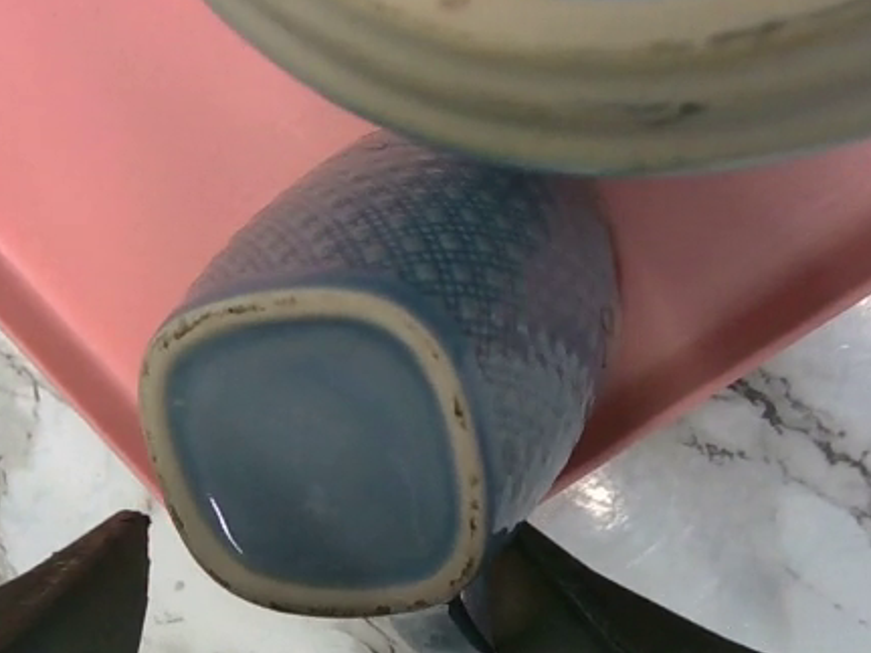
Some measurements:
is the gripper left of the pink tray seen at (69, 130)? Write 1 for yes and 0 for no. 0
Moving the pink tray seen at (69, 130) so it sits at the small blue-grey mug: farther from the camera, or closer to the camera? closer
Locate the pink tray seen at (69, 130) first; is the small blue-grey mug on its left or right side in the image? right
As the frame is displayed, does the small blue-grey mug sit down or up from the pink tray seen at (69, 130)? down
